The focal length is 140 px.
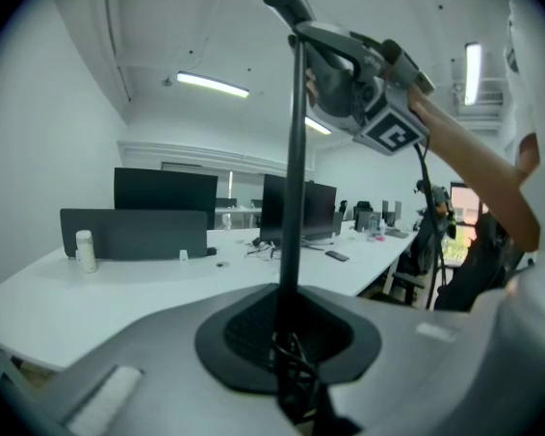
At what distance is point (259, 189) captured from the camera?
4481 millimetres

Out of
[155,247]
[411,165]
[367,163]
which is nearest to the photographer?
[155,247]

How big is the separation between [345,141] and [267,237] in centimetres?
441.4

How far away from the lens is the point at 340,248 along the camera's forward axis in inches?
40.81

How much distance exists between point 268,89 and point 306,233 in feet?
10.762

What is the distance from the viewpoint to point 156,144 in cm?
241.4

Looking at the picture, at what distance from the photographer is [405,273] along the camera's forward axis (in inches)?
49.27

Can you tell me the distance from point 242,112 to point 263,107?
0.600 m

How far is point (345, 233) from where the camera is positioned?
1.547 metres

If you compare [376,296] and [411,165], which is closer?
[376,296]

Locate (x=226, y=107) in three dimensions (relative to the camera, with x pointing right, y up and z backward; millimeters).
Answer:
(-1187, 2800, -3088)

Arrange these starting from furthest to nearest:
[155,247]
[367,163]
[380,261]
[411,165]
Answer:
[367,163] > [411,165] > [380,261] > [155,247]

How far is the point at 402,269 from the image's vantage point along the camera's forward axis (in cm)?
125.9

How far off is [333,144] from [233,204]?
11.786ft

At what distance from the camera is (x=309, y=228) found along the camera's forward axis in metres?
0.991

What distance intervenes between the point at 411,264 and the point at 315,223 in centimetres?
146.6

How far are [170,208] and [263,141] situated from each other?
398.6 centimetres

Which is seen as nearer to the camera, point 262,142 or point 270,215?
point 270,215

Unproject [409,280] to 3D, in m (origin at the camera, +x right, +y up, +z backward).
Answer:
(0.927, -0.432, -0.708)

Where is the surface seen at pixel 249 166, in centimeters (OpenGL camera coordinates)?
(-66.1, 150.3, -404.5)

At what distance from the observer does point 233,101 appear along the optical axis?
2.897 m

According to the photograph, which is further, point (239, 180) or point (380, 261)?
point (239, 180)

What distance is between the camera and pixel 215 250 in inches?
32.50
